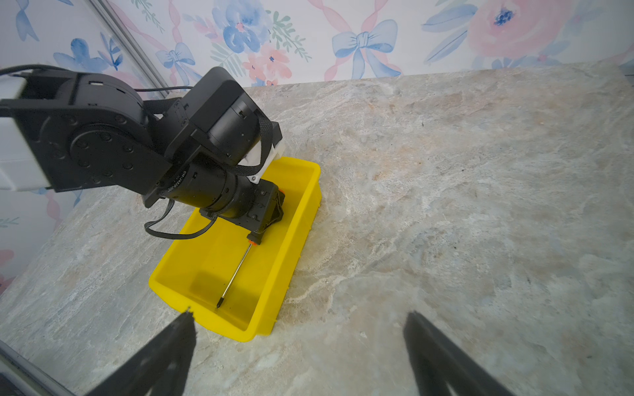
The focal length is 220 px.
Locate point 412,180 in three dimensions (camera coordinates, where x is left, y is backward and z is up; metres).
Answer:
(-0.187, -0.373, 0.027)

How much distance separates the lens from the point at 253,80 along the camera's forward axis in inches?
26.38

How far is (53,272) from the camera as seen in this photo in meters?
0.47

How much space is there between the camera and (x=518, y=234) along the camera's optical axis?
0.960ft

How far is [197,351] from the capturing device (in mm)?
314

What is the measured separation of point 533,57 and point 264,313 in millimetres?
655

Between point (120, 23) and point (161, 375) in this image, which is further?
point (120, 23)

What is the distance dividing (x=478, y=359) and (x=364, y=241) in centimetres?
17.2

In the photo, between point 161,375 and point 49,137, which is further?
point 49,137

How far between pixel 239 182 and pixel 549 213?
0.41 metres

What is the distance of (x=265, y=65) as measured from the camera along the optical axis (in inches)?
24.52

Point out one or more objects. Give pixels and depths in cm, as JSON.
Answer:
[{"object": "screwdriver", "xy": [234, 274], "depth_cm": 35.5}]

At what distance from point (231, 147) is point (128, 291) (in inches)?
14.51

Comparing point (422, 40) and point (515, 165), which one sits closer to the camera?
point (515, 165)

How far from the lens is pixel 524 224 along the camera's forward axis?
29.7 centimetres

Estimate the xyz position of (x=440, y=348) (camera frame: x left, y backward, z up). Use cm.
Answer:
(-4.5, -7.1, -4.6)

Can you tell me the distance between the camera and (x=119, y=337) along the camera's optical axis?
1.162 feet

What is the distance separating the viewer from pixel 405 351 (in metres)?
0.26
